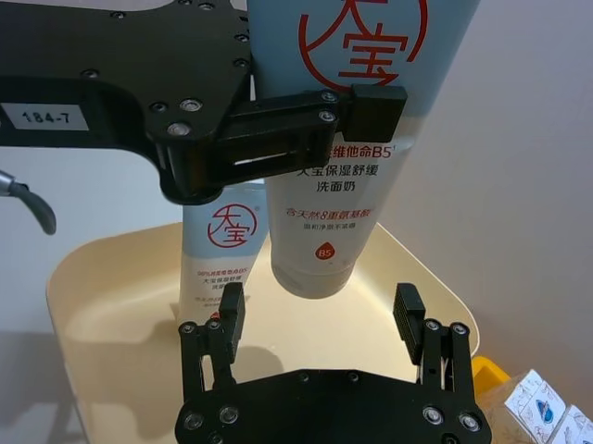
How far does point 317,419 lie from the point of view of this shot (metres)? Digits only. 0.107
Which lies at a shorter distance from the camera: point 263,256 or point 219,329? point 219,329
dist point 263,256 to point 478,52 (metres)? Digits only. 0.315
